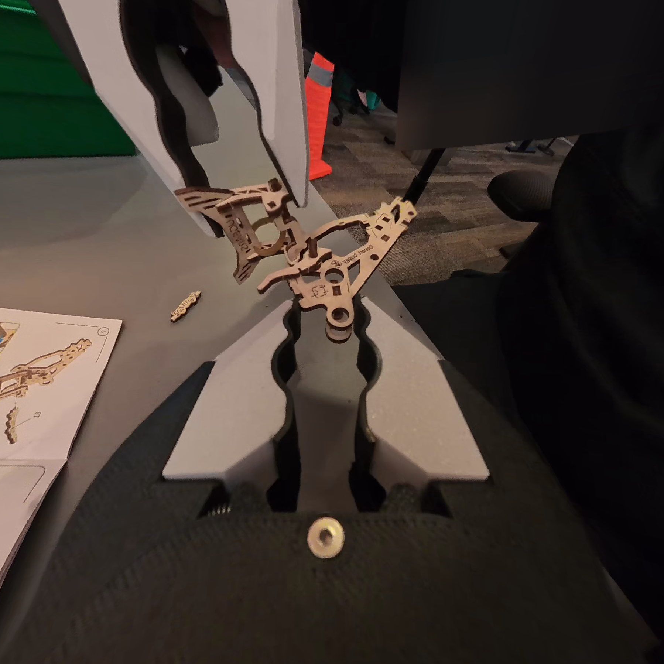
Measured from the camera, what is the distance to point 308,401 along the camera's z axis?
210 millimetres

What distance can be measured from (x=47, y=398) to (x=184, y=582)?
0.179m

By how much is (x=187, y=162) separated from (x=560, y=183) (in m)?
0.297

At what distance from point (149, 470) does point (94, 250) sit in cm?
23.5

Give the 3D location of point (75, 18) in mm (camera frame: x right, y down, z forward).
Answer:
(-87, -106, 99)

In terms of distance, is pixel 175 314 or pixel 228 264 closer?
pixel 175 314

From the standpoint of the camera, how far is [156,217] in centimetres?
26.2

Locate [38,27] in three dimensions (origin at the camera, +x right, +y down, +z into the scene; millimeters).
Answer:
(-199, -206, 197)

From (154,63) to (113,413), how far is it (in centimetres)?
17.0

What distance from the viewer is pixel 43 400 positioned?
160 mm

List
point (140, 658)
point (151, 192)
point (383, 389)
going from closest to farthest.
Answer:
point (140, 658) < point (383, 389) < point (151, 192)

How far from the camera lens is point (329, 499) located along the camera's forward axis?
17.9cm

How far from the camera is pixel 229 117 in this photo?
0.403 metres

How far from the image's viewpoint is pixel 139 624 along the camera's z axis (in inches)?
1.58

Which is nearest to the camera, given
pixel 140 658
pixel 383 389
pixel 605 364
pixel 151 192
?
pixel 140 658

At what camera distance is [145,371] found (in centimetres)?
18.8

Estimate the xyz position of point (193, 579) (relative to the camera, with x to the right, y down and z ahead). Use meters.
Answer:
(-0.021, 0.037, 0.045)

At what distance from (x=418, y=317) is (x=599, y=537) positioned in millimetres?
213

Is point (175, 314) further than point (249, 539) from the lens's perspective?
Yes

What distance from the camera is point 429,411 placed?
3.03 inches

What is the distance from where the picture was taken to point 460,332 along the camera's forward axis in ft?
0.986

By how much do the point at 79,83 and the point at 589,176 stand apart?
16.14 inches
